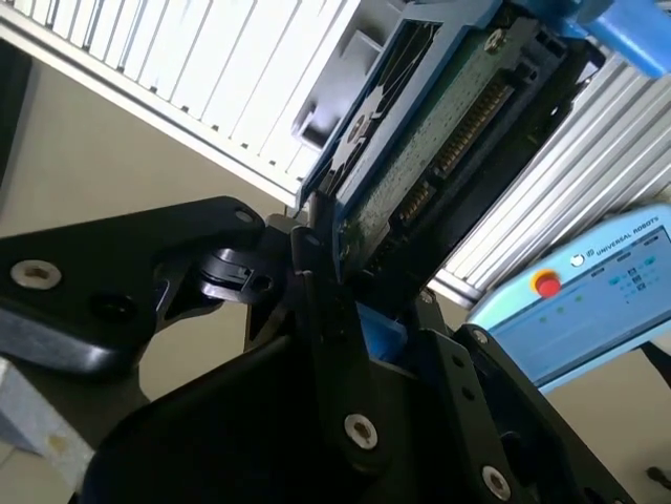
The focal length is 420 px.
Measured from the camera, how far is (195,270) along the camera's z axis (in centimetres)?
10.4

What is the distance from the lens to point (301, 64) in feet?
1.532

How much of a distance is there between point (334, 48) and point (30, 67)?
48.77 inches

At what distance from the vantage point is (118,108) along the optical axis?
128.2 cm

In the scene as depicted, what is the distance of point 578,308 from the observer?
22.72 inches

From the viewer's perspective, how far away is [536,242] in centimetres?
56.3

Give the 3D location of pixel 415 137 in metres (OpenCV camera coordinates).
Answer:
(0.024, -0.033, 0.120)

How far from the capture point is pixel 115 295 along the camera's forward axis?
0.072 m

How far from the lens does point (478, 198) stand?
0.352 ft

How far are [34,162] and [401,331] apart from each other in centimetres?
166.1

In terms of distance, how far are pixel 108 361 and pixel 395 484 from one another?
5.0 centimetres

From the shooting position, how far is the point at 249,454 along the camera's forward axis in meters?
0.064

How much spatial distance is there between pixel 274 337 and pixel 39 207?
1.740m

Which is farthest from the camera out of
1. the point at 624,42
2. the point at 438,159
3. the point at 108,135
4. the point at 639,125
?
the point at 108,135

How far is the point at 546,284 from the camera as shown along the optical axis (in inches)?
21.10

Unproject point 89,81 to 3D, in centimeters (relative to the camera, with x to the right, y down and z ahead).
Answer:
(-28.5, -19.7, 48.1)

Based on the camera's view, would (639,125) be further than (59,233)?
Yes

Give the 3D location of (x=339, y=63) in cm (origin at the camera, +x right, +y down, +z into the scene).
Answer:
(0.6, -20.5, 45.6)

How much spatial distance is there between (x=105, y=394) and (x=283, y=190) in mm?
488

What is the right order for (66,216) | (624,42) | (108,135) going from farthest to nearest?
(66,216) > (108,135) > (624,42)

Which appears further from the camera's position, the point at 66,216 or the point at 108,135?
the point at 66,216

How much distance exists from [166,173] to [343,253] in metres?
1.394

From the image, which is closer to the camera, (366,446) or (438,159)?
(366,446)
